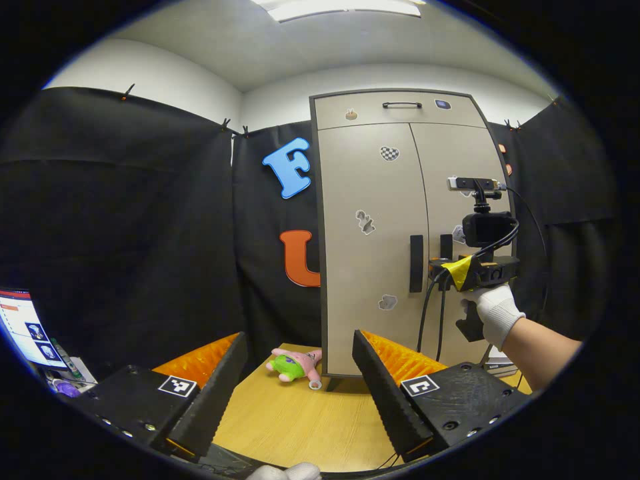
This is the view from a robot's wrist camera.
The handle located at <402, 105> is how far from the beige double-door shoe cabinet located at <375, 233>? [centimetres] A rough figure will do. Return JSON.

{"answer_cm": 42}

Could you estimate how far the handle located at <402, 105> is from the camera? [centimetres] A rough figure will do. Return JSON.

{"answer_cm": 44}

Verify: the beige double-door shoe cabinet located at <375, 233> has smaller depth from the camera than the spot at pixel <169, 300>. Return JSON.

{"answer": true}

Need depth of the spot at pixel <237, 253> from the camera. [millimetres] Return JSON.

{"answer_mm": 1077}

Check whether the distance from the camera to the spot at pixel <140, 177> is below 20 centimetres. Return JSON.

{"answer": false}

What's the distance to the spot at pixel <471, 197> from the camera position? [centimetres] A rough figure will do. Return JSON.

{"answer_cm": 42}

